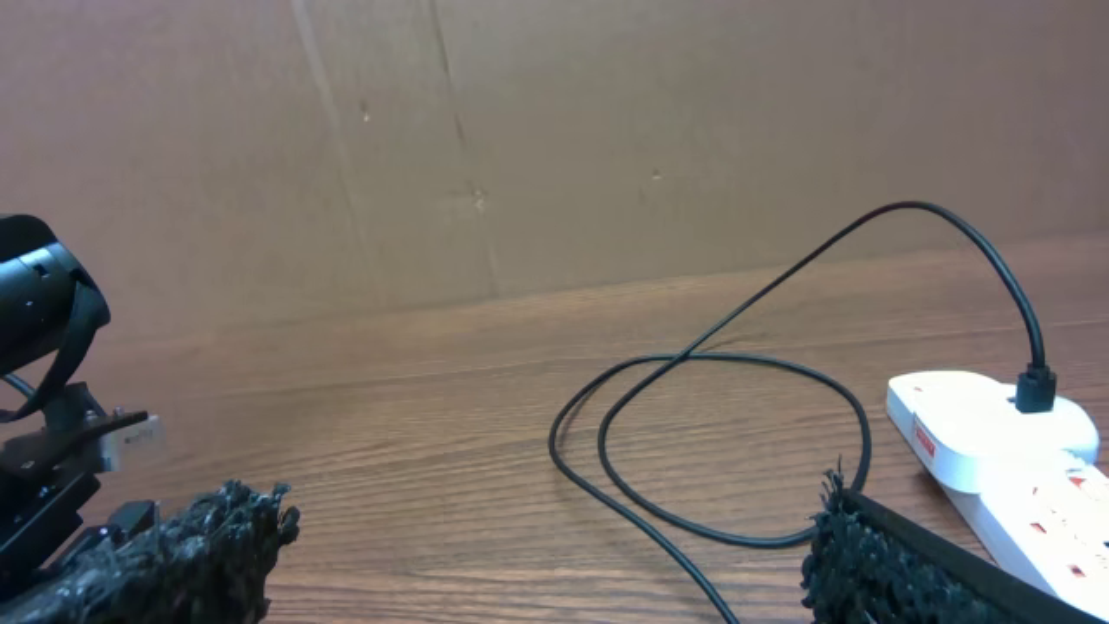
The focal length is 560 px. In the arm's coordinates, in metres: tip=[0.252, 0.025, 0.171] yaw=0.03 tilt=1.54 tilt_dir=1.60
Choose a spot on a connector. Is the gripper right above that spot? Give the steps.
Connector: at (1037, 378)
Spot straight below the gripper: below the picture
Gap right in the picture ≈ 0.214 m
Gap up in the picture ≈ 0.154 m
Picture right, in the arm's axes = (cos(yaw), sin(yaw)) = (cos(0.03), sin(0.03)) = (1.000, 0.030)
Picture up, in the arm's axes = (-sin(yaw), cos(yaw)) = (-0.030, 1.000)
Move = gap right * picture right + gap up * picture up = 0.214 * (1.000, 0.030) + 0.154 * (-0.030, 1.000) = (0.209, 0.160) m
New position = tip + move = (0.252, 0.025) + (0.209, 0.160) = (0.461, 0.185) m
Length of the move = sqrt(0.209^2 + 0.160^2) = 0.263 m
Lined up (within 0.02 m)? 0.263 >= 0.02, so no
